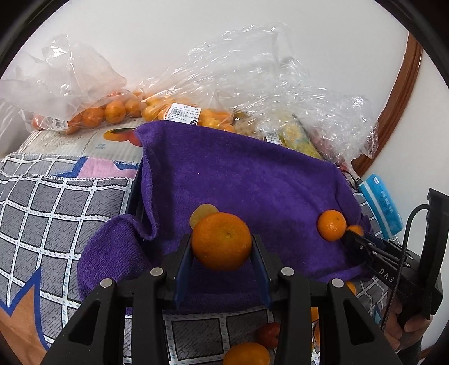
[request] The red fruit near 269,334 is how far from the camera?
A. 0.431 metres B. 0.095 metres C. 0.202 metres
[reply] B
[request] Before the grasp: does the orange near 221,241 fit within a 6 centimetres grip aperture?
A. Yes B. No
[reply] A
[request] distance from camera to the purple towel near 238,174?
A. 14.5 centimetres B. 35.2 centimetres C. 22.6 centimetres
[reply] C
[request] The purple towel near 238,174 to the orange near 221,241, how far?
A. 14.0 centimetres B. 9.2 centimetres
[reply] A
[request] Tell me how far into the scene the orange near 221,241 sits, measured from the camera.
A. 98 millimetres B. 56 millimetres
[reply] A
